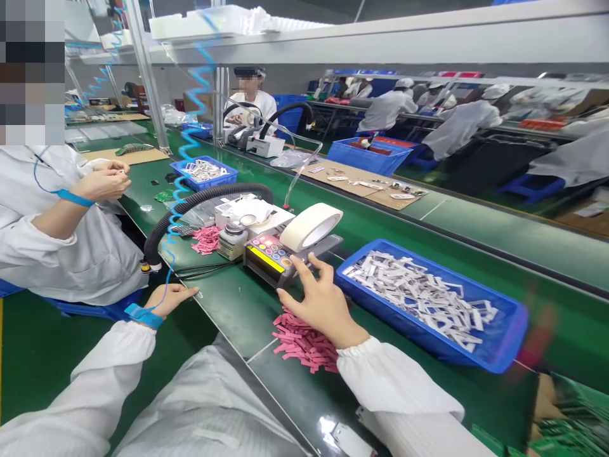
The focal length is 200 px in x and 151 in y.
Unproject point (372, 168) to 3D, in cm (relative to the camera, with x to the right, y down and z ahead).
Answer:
(57.9, -74.2, 214.3)

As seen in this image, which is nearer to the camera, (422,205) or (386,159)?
(422,205)

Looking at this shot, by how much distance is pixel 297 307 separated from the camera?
0.310m

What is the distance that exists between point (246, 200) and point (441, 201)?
88.2 centimetres

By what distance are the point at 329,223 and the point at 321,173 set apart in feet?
2.288

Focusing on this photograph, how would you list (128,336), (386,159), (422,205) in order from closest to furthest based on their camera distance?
(128,336)
(422,205)
(386,159)

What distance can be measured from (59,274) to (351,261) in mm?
815

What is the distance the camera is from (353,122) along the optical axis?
520.8cm

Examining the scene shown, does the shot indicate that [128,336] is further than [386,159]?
No

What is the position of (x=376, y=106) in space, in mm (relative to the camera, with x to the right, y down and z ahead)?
(997, -2404, 3447)

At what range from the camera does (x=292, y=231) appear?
0.314 metres

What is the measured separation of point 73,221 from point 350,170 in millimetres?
1125

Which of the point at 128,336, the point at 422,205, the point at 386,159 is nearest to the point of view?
the point at 128,336

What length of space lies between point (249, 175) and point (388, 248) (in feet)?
3.316

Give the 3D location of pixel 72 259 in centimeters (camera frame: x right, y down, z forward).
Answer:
(-65.4, 12.4, 39.0)

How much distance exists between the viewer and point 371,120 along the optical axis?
351.0 centimetres

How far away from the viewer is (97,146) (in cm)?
82.0

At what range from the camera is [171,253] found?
1.368 feet

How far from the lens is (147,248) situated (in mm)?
355

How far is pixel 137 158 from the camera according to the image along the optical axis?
790 millimetres

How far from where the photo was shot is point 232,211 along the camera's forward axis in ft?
1.412

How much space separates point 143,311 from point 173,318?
2.794ft
